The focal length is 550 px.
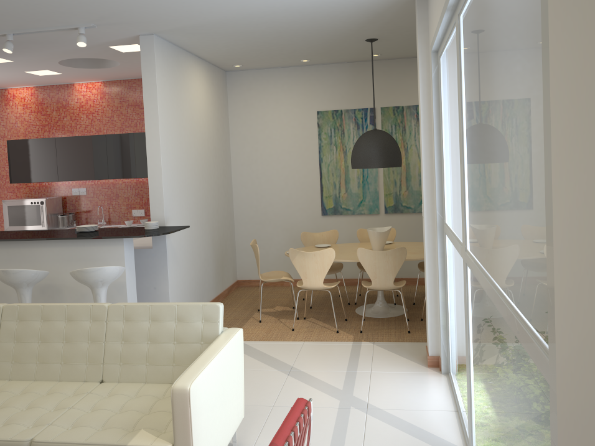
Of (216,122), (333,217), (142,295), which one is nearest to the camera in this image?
(142,295)

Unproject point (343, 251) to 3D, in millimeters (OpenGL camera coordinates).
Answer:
(546, -340, -6602)

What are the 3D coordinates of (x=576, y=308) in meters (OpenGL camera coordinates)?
(0.53, -0.16, -1.05)

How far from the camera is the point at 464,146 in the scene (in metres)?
3.07

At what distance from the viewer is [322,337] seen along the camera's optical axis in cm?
577

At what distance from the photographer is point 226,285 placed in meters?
7.77

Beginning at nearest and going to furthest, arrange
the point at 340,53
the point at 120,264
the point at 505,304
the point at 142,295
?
the point at 505,304 → the point at 120,264 → the point at 142,295 → the point at 340,53

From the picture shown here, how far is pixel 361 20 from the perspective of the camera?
5.37 meters

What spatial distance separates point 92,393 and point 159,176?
8.90ft

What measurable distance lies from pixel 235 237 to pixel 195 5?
13.7 ft

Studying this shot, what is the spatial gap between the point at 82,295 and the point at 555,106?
5020 millimetres

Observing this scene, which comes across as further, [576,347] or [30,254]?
[30,254]

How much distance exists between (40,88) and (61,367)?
20.3 feet

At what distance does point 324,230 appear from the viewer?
8006mm

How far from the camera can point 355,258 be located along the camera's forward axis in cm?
611

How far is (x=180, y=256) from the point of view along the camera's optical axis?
6.14 m

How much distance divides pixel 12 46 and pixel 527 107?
520 cm

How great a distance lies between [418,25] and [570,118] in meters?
3.79

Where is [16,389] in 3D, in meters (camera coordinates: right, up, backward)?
(-1.80, -1.06, -3.62)

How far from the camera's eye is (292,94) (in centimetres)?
785

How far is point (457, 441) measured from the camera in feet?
11.7

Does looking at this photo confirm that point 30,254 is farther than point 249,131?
No
